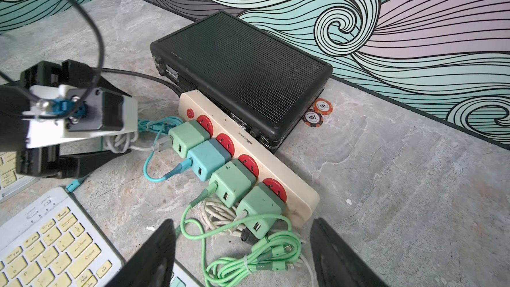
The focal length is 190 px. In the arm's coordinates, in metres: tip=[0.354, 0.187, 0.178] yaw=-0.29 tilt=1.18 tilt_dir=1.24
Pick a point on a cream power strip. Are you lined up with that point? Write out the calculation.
Cream power strip: at (295, 188)
Going straight down, the gripper lands at: (226, 267)
Gap right in the picture ≈ 0.080 m
Gap up in the picture ≈ 0.074 m
Picture right, in the arm's axes = (cos(yaw), sin(yaw)) = (cos(-0.29), sin(-0.29)) = (0.958, -0.286)
Picture up, in the arm's axes = (-sin(yaw), cos(yaw)) = (0.286, 0.958)
Move = gap right × picture right + gap up × picture up = 0.080 × (0.958, -0.286) + 0.074 × (0.286, 0.958) = (0.098, 0.048) m
Goal = tip + move = (0.354, 0.187) + (0.098, 0.048) = (0.452, 0.235) m
Length of the move = √(0.098² + 0.048²) = 0.109 m
Lined up (within 0.02 m)? 0.109 ≥ 0.02, so no
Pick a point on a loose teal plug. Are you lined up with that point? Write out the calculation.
Loose teal plug: at (74, 185)
Going straight down, the gripper lands at: (226, 267)
Gap right in the picture ≈ -0.208 m
Gap up in the picture ≈ 0.080 m
Picture right, in the arm's axes = (cos(yaw), sin(yaw)) = (cos(-0.29), sin(-0.29)) = (0.958, -0.286)
Picture up, in the arm's axes = (-sin(yaw), cos(yaw)) = (0.286, 0.958)
Move = gap right × picture right + gap up × picture up = -0.208 × (0.958, -0.286) + 0.080 × (0.286, 0.958) = (-0.176, 0.136) m
Goal = tip + move = (0.354, 0.187) + (-0.176, 0.136) = (0.178, 0.323) m
Length of the move = √((-0.176)² + 0.136²) = 0.222 m
Lined up (within 0.02 m)? 0.222 ≥ 0.02, so no
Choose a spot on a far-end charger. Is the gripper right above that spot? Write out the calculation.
Far-end charger: at (259, 205)
Going straight down, the gripper lands at: (226, 267)
Gap right in the picture ≈ 0.034 m
Gap up in the picture ≈ 0.051 m
Picture right, in the arm's axes = (cos(yaw), sin(yaw)) = (cos(-0.29), sin(-0.29)) = (0.958, -0.286)
Picture up, in the arm's axes = (-sin(yaw), cos(yaw)) = (0.286, 0.958)
Move = gap right × picture right + gap up × picture up = 0.034 × (0.958, -0.286) + 0.051 × (0.286, 0.958) = (0.047, 0.039) m
Goal = tip + move = (0.354, 0.187) + (0.047, 0.039) = (0.401, 0.226) m
Length of the move = √(0.047² + 0.039²) = 0.061 m
Lined up (within 0.02 m)? 0.061 ≥ 0.02, so no
